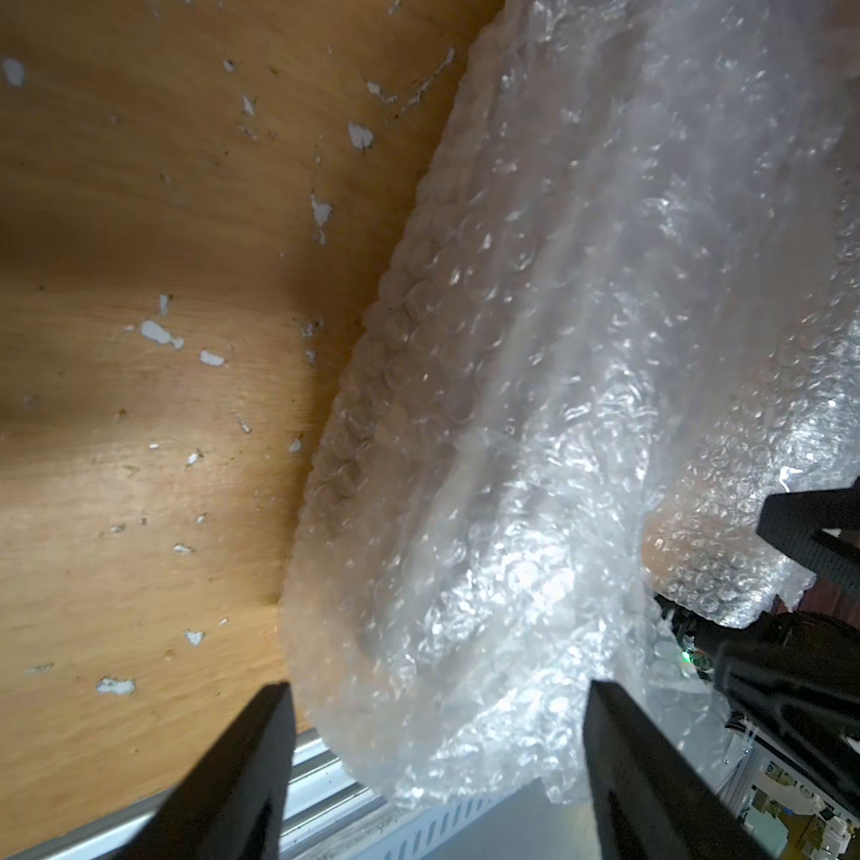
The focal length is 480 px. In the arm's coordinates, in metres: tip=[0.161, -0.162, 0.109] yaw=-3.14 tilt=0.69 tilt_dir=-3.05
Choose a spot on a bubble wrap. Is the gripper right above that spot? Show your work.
Bubble wrap: at (664, 314)
Going straight down, the gripper lands at: (238, 492)
Error right in the image ≈ 0.090 m
Error up in the image ≈ 0.059 m
Image right, in the arm's axes = (cos(yaw), sin(yaw)) = (cos(-3.14), sin(-3.14)) = (-1.000, -0.002)
Image up, in the arm's axes = (-sin(yaw), cos(yaw)) = (0.002, -1.000)
Move = error right × image right + error up × image up = 0.090 × (-1.000, -0.002) + 0.059 × (0.002, -1.000) = (-0.090, -0.059) m
Target = tip + move = (0.161, -0.162) + (-0.090, -0.059) = (0.071, -0.221) m
Length of the move = √((-0.090)² + (-0.059)²) = 0.108 m
Lined up (within 0.02 m)? 0.108 ≥ 0.02, so no
